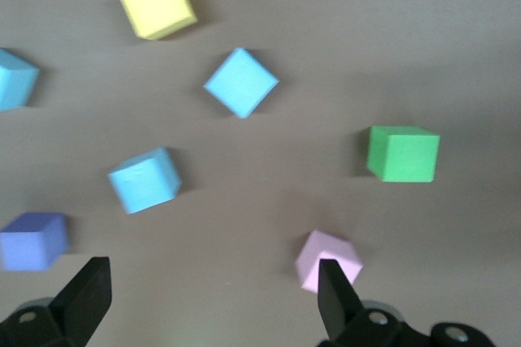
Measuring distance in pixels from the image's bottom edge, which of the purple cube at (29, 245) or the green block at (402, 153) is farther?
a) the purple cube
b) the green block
b
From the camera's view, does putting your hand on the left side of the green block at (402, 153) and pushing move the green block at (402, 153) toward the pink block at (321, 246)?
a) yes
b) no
b
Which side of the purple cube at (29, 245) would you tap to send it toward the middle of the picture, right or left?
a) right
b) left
b
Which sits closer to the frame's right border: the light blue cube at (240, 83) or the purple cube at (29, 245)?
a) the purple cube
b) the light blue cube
b
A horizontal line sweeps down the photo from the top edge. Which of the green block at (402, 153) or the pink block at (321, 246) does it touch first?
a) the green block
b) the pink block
a
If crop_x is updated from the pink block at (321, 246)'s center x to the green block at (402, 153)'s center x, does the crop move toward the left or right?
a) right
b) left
a
